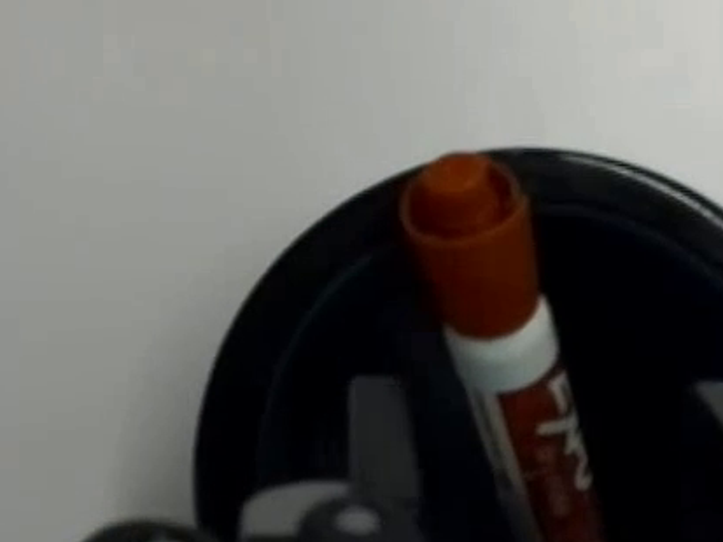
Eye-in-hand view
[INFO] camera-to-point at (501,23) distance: 30 cm
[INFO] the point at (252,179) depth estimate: 29 cm
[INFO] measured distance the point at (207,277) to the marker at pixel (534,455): 11 cm
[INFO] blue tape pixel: not in frame
